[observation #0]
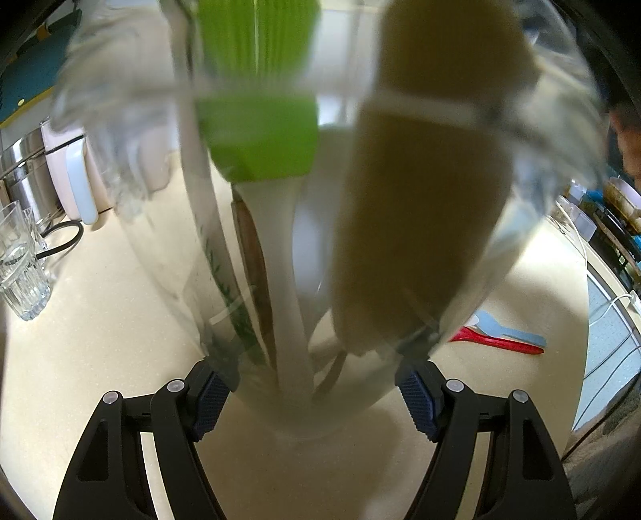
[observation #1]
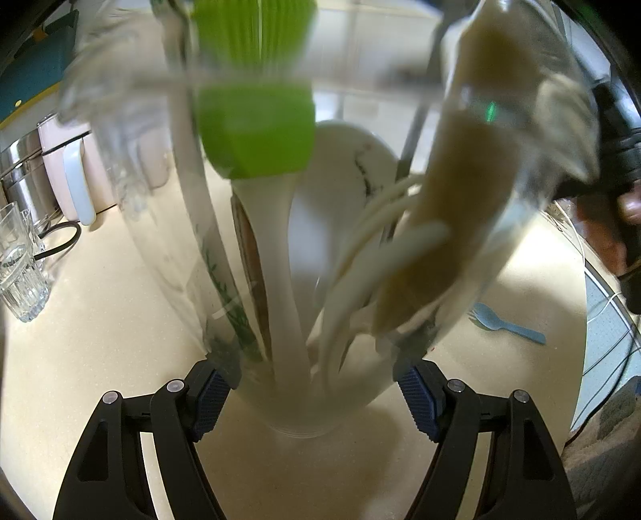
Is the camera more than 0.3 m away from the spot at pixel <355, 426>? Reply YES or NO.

NO

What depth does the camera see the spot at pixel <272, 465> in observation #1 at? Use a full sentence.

The distance from the camera to the spot at pixel <272, 465> in observation #1 is 0.10 m.

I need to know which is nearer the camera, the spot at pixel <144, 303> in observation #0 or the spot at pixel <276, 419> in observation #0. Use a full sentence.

From the camera's viewpoint, the closer of the spot at pixel <144, 303> in observation #0 and the spot at pixel <276, 419> in observation #0 is the spot at pixel <276, 419> in observation #0.

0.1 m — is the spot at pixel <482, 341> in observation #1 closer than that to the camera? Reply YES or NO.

NO

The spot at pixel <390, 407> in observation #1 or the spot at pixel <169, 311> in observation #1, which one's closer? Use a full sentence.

Of the spot at pixel <169, 311> in observation #1 and the spot at pixel <390, 407> in observation #1, the one in front from the camera's view is the spot at pixel <390, 407> in observation #1.

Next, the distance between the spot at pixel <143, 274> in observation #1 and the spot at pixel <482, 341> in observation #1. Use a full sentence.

The Euclidean distance from the spot at pixel <143, 274> in observation #1 to the spot at pixel <482, 341> in observation #1 measures 0.31 m.

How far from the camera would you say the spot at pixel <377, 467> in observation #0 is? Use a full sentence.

Judging by eye, the spot at pixel <377, 467> in observation #0 is 0.10 m from the camera.

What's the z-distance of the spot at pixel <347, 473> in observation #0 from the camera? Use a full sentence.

The depth of the spot at pixel <347, 473> in observation #0 is 0.10 m.

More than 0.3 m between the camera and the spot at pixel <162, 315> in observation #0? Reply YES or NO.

NO

